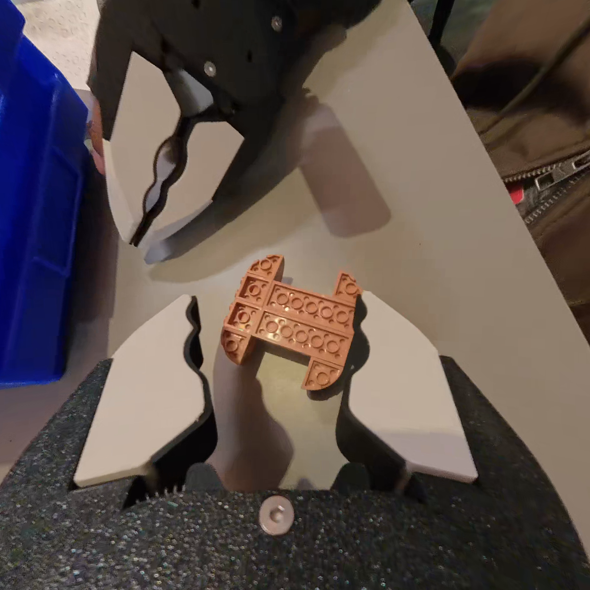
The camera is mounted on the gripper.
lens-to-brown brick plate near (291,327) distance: 146 mm
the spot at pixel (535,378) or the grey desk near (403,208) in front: the spot at pixel (535,378)
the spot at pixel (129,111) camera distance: 146 mm
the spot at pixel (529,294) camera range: 168 mm
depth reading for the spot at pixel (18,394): 167 mm
